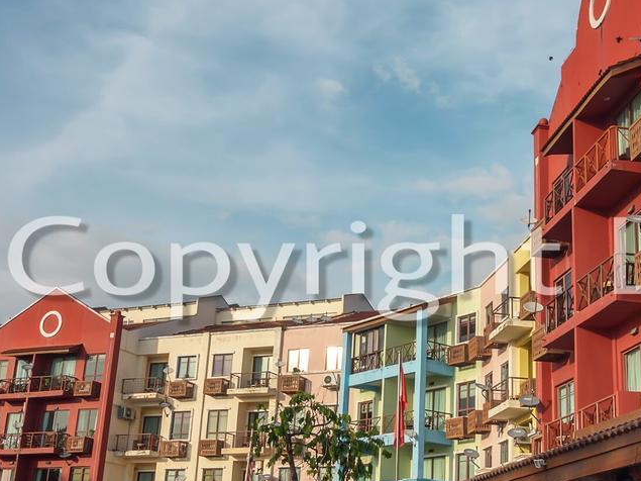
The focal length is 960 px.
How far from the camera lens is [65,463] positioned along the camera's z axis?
50.6m

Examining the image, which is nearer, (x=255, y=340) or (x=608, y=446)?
(x=608, y=446)

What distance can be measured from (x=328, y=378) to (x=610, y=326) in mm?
25388

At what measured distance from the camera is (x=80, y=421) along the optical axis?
51.1 metres

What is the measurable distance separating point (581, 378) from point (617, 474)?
542 cm

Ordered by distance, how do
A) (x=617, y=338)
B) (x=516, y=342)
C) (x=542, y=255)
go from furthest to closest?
1. (x=516, y=342)
2. (x=542, y=255)
3. (x=617, y=338)

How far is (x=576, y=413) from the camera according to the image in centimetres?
2273

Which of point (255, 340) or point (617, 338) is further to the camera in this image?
point (255, 340)

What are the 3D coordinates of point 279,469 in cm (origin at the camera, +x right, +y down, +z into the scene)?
(-192, 1087, 4604)

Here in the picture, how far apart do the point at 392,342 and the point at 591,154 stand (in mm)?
22040

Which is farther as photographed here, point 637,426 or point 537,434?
point 537,434

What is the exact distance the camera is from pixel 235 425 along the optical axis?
4834 cm

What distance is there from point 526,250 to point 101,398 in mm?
24990

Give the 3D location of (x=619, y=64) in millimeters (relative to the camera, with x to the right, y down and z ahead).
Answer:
(7026, -4167, 22086)

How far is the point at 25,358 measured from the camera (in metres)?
54.3

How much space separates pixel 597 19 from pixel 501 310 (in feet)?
51.1

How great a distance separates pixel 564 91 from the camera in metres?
27.4

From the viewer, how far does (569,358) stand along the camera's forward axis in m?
25.2

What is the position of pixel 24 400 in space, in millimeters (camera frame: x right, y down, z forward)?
(-15309, 8414, 52651)

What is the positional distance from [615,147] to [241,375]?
30.1 meters

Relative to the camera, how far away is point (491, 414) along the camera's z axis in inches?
1389

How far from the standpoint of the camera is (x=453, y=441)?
4189 cm

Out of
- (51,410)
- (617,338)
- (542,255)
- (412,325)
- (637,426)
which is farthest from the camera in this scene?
(51,410)
